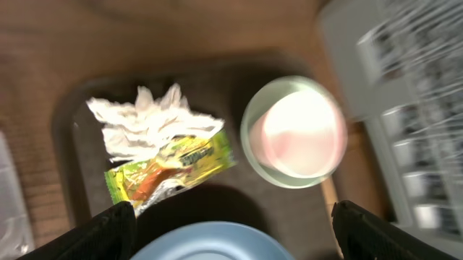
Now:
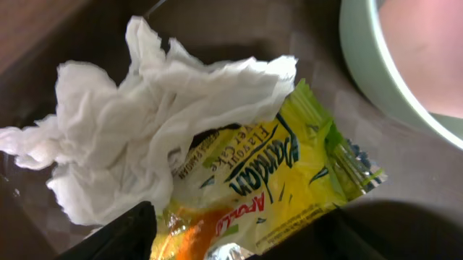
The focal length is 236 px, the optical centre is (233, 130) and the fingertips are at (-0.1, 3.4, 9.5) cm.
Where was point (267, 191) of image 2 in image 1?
[194, 165]
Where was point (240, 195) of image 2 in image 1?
[182, 165]
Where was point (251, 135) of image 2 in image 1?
[195, 143]
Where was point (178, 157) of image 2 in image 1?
[166, 140]
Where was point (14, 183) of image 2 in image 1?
[77, 120]
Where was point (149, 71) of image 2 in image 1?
[173, 105]
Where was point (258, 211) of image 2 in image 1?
[188, 173]
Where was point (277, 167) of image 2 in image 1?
[202, 157]
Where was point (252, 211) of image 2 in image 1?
[185, 172]
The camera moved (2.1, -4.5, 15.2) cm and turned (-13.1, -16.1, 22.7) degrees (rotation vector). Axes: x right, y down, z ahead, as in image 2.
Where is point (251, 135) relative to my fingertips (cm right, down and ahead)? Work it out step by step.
In image 1: (195, 143)
Lens distortion: small
With the camera's turn undone = (195, 143) rotated by (13.1, 16.1, -22.7) degrees = (258, 90)
Disparity in y = 90 - 135 = -45 px
Pixels from centre = 90 - 130 = -40 px
Depth = (focal length · move down - pixels from centre · move ahead) / disparity = (236 · (-4.5) - (-40) · 15.2) / (-45) = (-1062 - (-608)) / (-45) = -454 / (-45) = 10.1 cm
Right of the camera = (x - centre x) · depth / focal length = (251 - 233) · 10.1 / 236 = 0.8 cm
Down from the camera = (y - centre y) · depth / focal length = (135 - 130) · 10.1 / 236 = 0.2 cm
From the fingertips = (right, down, depth) - fingertips = (0.8, 0.2, 10.1) - (-0.1, 3.4, 9.5) = (0.9, -3.2, 0.6) cm
Is that point where the fingertips would close? no
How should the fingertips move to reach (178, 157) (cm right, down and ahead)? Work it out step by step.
In image 1: (166, 140)
Lens distortion: small
With the camera's turn undone = (166, 140) rotated by (13.1, 16.1, -22.7) degrees = (231, 99)
Disparity in y = 99 - 157 = -58 px
Pixels from centre = 99 - 130 = -31 px
Depth = (focal length · move down - pixels from centre · move ahead) / disparity = (236 · (-4.5) - (-31) · 15.2) / (-58) = (-1062 - (-471.2)) / (-58) = -590.8 / (-58) = 10.2 cm
Right of the camera = (x - centre x) · depth / focal length = (178 - 233) · 10.2 / 236 = -2.4 cm
Down from the camera = (y - centre y) · depth / focal length = (157 - 130) · 10.2 / 236 = 1.2 cm
From the fingertips = (right, down, depth) - fingertips = (-2.4, 1.2, 10.2) - (-0.1, 3.4, 9.5) = (-2.3, -2.2, 0.7) cm
Is that point where the fingertips would close? no
